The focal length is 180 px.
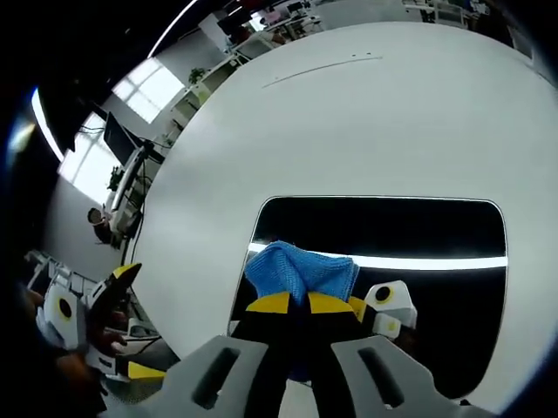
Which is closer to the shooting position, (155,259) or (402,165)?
(402,165)

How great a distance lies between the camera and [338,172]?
179mm

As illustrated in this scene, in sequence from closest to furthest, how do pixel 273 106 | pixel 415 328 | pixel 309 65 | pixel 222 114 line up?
pixel 415 328 < pixel 273 106 < pixel 309 65 < pixel 222 114

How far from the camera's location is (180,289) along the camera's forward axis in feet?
0.712

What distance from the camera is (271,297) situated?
102 mm

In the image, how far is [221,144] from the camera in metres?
0.345

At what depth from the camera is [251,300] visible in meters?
0.155

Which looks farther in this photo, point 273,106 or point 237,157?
point 273,106

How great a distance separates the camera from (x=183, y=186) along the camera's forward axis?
1.145 ft

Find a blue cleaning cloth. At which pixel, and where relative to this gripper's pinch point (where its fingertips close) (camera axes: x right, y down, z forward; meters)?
(299, 269), offset (-0.004, -0.017, -0.011)

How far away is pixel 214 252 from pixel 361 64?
43.7 cm

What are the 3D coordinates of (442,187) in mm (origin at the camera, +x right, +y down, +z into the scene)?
(137, -21, 119)

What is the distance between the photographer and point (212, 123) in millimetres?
456

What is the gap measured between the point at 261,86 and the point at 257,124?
22.4 centimetres

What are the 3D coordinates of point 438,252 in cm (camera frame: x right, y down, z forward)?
(10.9, 3.0, 9.8)

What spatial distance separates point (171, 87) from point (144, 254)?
519.4 centimetres

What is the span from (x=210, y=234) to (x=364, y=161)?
8.29 inches

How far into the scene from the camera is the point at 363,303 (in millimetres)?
107

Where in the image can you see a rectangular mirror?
[384, 228]
